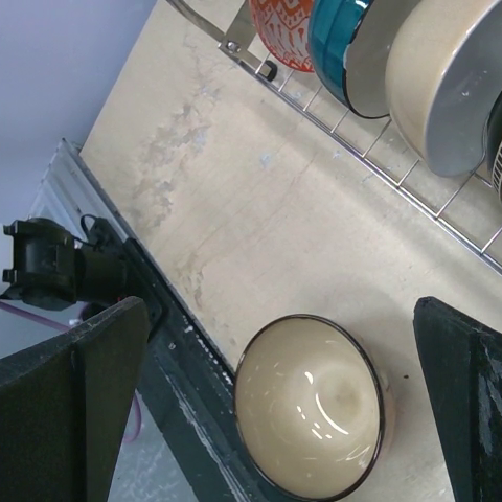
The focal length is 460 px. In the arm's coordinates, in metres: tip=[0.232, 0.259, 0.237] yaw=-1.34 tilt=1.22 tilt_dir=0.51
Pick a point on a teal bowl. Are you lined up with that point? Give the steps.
Teal bowl: at (352, 25)
Going straight down, the gripper lands at: (475, 334)
Gap right in the image ≈ -0.010 m
Gap up in the image ≈ 0.164 m
Image right, in the arm's axes = (cos(yaw), sin(yaw)) = (cos(-1.34), sin(-1.34)) = (0.229, -0.973)
Image up, in the arm's axes = (-sin(yaw), cos(yaw)) = (0.973, 0.229)
Move = gap right × image right + gap up × image up = -0.010 × (0.229, -0.973) + 0.164 × (0.973, 0.229) = (0.157, 0.047) m
New position = tip + move = (0.232, 0.259) + (0.157, 0.047) = (0.389, 0.306) m
Distance to move = √(0.157² + 0.047²) = 0.164 m
Lined up (within 0.02 m)? 0.164 ≥ 0.02, so no
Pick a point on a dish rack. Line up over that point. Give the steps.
Dish rack: at (454, 201)
Going straight down, the gripper lands at: (475, 334)
Gap right in the image ≈ -0.005 m
Gap up in the image ≈ 0.100 m
Image right, in the arm's axes = (cos(yaw), sin(yaw)) = (cos(-1.34), sin(-1.34)) = (0.229, -0.973)
Image up, in the arm's axes = (-sin(yaw), cos(yaw)) = (0.973, 0.229)
Move = gap right × image right + gap up × image up = -0.005 × (0.229, -0.973) + 0.100 × (0.973, 0.229) = (0.096, 0.028) m
New position = tip + move = (0.232, 0.259) + (0.096, 0.028) = (0.328, 0.287) m
Distance to move = √(0.096² + 0.028²) = 0.100 m
Lined up to begin with (within 0.02 m)? 0.100 ≥ 0.02, so no
